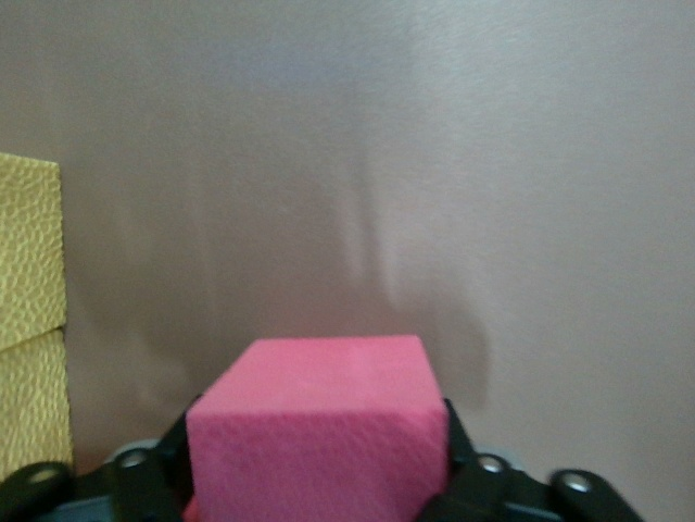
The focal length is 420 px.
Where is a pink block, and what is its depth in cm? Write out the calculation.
Position in the image: (324, 430)
Endpoints: (188, 429), (445, 429)
Size in the image = 445 - 188 = 257 px
True size ≈ 6.3 cm
Depth = focal length * true size / size in the image = 420 * 6.3 / 257 = 10.3 cm
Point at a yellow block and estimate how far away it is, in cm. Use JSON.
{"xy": [35, 415], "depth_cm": 14.4}
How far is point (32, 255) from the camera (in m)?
0.138
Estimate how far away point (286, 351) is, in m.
0.141
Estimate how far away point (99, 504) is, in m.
0.101
